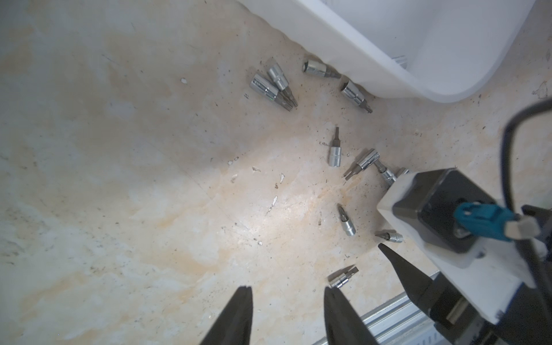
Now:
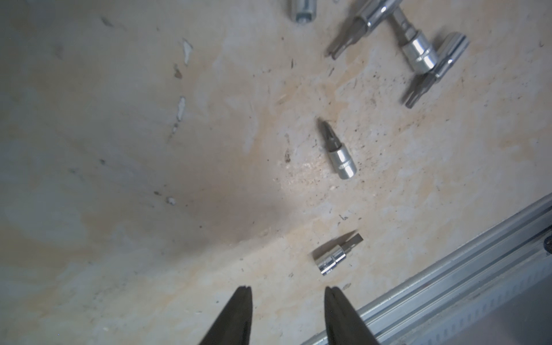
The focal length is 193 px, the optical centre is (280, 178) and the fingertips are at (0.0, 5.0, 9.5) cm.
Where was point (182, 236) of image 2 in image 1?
[261, 262]
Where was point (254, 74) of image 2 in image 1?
[309, 186]
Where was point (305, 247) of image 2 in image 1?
[324, 273]
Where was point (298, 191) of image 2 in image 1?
[323, 240]
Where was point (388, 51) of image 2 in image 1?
[373, 174]
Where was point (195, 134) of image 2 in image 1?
[278, 211]
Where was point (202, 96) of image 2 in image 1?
[284, 195]
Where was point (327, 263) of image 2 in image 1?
[337, 284]
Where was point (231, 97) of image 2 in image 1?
[297, 195]
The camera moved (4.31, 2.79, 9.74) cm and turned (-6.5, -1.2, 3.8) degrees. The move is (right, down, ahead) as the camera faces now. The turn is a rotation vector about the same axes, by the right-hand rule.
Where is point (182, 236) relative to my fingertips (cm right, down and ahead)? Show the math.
Same point in image 1: (261, 262)
Lens distortion: small
With the camera's turn undone = (261, 262) rotated by (6.5, 1.2, -3.8) degrees = (270, 238)
Shift in x = 270 − 182 = 88 px
Pixels from centre = 270 − 280 = -10 px
Depth = (focal length × move right − pixels from centre × move ahead) / shift = (193 × 4.31 − (-10) × 9.74) / 88 = (831.83 − (-97.4)) / 88 = 929.23 / 88 = 10.6 cm
Right of the camera ≈ -5.4 cm
Down from the camera ≈ 3.0 cm
Offset = (right, down, depth) − fingertips = (-5.4, 3.0, 10.6) − (0.0, 5.0, 9.5) = (-5.4, -2.0, 1.1) cm
Between the fingers? no
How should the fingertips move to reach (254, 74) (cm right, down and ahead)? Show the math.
Same point in image 1: (309, 186)
Lens distortion: small, but non-square pixels can throw off triangulation
Depth by eye ≈ 8.8 cm
Right of the camera ≈ -1.2 cm
Down from the camera ≈ -4.5 cm
Offset = (right, down, depth) − fingertips = (-1.2, -4.5, 8.8) − (0.0, 5.0, 9.5) = (-1.2, -9.5, -0.7) cm
Between the fingers? no
